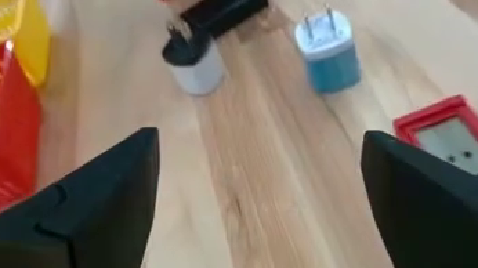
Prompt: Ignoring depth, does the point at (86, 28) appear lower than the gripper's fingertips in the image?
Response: No.

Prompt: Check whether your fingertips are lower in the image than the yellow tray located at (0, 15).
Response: Yes.

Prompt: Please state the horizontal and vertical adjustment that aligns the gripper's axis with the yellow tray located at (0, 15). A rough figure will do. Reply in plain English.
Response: Move the gripper 9 inches to the left and 2 inches down.

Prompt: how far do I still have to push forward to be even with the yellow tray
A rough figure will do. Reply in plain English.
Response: Around 13 inches to go.

